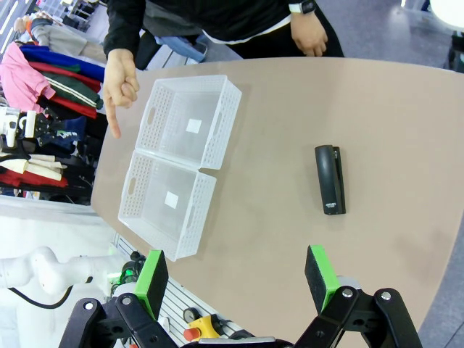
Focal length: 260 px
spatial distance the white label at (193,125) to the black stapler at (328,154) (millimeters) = 397
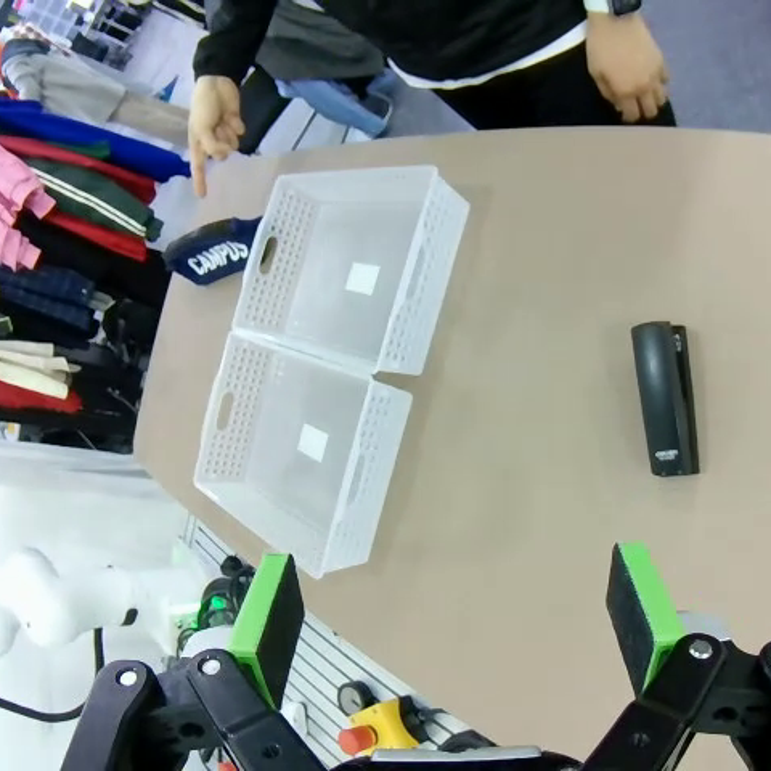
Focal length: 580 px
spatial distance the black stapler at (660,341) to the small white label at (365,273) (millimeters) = 394
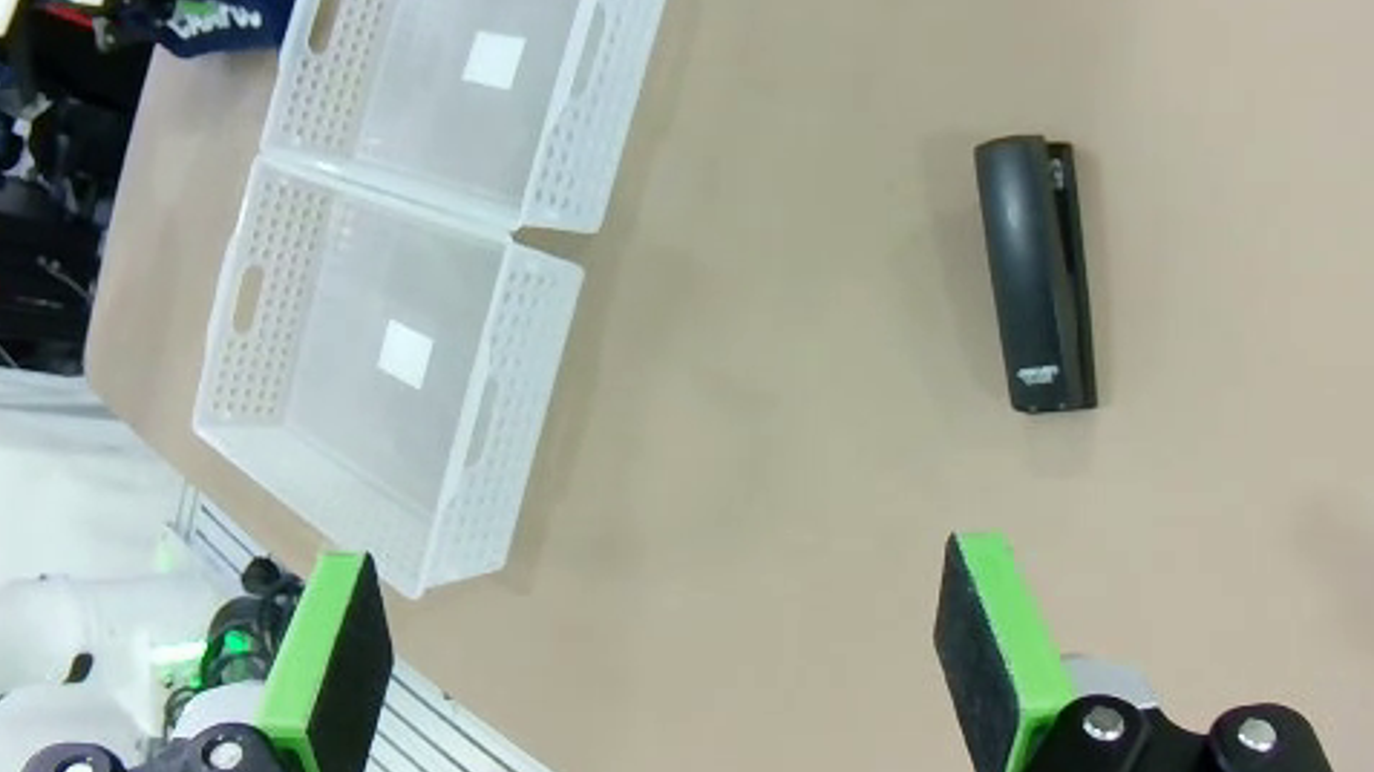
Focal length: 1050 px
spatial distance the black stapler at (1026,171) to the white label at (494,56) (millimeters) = 397
